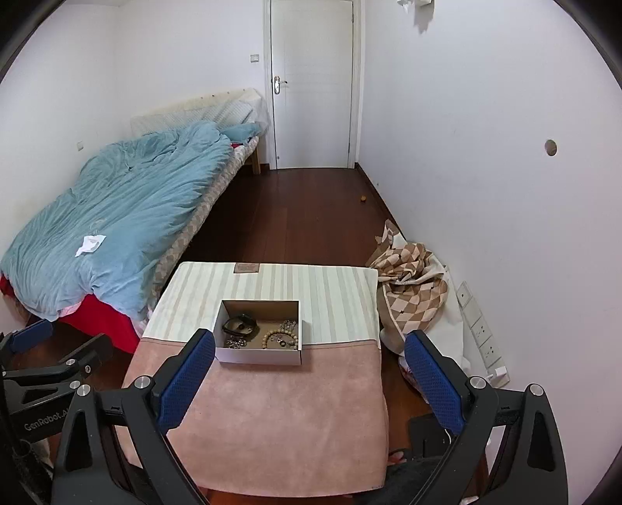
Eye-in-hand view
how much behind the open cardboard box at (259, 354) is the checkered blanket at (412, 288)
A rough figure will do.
The checkered blanket at (412, 288) is farther by 497 mm.

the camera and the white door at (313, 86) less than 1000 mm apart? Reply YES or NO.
NO

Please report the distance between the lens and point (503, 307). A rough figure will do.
It's roughly 570 mm from the lens.

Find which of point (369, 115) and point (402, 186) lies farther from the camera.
Farther: point (369, 115)

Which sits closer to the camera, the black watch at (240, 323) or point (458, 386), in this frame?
Point (458, 386) sits closer.

